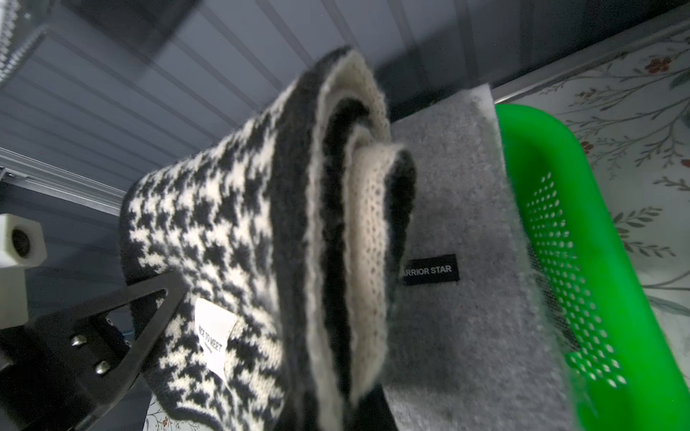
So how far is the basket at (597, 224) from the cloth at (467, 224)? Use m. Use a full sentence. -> In the real scene, the basket at (597, 224) and the cloth at (467, 224) are separated by 0.075 meters, point to point.
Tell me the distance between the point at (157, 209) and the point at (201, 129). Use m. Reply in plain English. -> Straight-line distance, the point at (157, 209) to the point at (201, 129): 0.287 meters.
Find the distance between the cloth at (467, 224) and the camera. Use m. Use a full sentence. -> Seen from the camera, the cloth at (467, 224) lies at a depth of 0.168 meters.
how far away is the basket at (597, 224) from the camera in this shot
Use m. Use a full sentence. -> Judging by eye, the basket at (597, 224) is 0.151 meters from the camera.
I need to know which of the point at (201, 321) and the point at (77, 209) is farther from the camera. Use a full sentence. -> Of the point at (201, 321) and the point at (77, 209), the one farther from the camera is the point at (77, 209).
